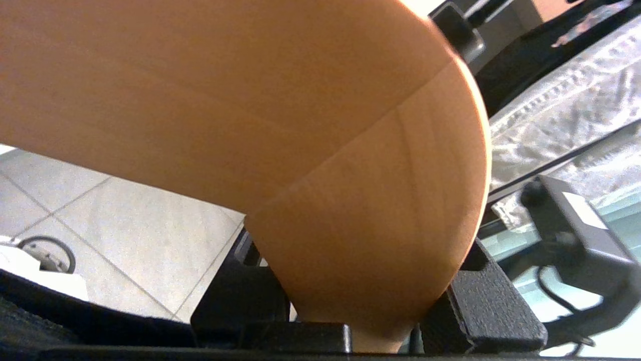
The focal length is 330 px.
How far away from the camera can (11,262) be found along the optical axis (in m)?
0.767

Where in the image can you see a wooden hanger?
(300,126)

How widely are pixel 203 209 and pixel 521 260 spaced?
5.565 feet

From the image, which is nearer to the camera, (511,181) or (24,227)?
(511,181)

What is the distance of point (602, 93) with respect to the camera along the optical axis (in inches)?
28.14

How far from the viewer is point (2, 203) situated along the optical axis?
1.130 m

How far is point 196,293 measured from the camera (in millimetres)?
1439

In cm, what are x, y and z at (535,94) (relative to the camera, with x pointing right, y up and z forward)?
(47.0, 19.7, 73.2)

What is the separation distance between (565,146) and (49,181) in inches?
67.60

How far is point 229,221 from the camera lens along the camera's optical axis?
1.860 metres

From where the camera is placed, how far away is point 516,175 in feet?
2.706

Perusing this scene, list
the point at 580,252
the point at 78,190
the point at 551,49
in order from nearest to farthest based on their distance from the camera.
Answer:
the point at 580,252 < the point at 551,49 < the point at 78,190

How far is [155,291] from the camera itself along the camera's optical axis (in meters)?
1.333

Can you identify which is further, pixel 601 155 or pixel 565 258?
pixel 601 155

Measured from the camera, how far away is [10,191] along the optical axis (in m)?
1.162

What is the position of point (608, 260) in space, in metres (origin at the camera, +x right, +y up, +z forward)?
(0.162, -0.045, 0.188)

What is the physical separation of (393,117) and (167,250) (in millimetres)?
1615

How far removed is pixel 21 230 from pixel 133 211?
388mm
